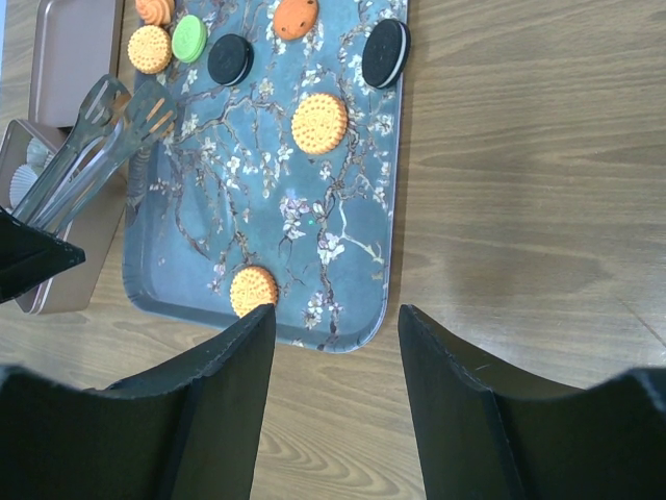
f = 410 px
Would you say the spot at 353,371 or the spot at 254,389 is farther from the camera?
the spot at 353,371
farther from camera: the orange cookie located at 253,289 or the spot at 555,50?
the orange cookie located at 253,289
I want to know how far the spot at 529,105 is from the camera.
264 millimeters
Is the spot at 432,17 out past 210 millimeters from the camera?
yes
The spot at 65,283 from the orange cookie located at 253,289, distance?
266 millimeters
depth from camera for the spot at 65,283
463 millimeters
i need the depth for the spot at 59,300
469 millimeters
